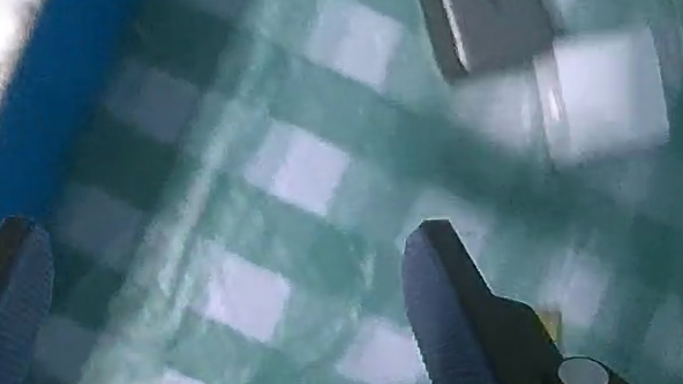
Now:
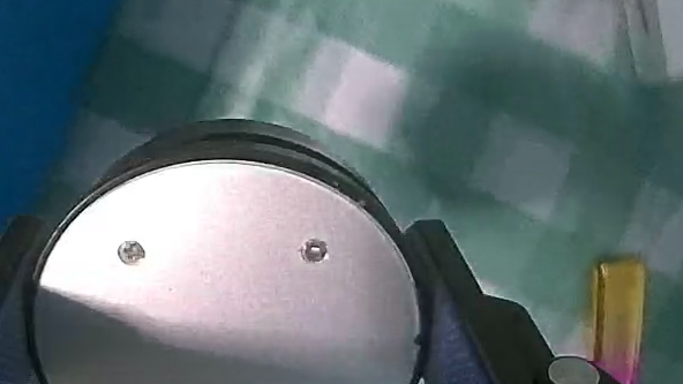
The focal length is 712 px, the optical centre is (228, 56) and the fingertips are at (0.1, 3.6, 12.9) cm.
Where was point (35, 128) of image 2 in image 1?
[29, 192]
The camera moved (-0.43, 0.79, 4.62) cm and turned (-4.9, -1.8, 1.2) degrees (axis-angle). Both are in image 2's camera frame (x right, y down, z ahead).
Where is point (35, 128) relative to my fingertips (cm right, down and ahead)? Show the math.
In image 1: (29, 192)
Lens distortion: too large to triangulate
Depth ≈ 21.8 cm
Right of the camera ≈ -6.1 cm
Down from the camera ≈ 2.3 cm
From the fingertips = (right, down, depth) − fingertips = (-6.1, 2.3, 21.8) − (0.1, 3.6, 12.9) = (-6.2, -1.3, 8.9) cm
Between the fingers? no
